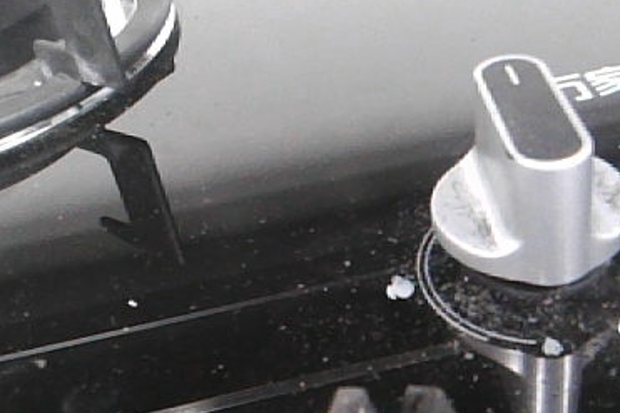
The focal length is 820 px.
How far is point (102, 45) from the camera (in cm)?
25.7
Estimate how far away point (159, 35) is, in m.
0.309
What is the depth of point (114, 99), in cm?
27.6
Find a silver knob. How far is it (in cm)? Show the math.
Location: (530, 209)
Edge pixels: (508, 279), (569, 103)
Size in the image = sqrt((569 - 508)**2 + (279 - 103)**2) = 186 px
True size ~ 3.8 cm
Depth = focal length * true size / size in the image = 820 * 3.8 / 186 = 16.8 cm
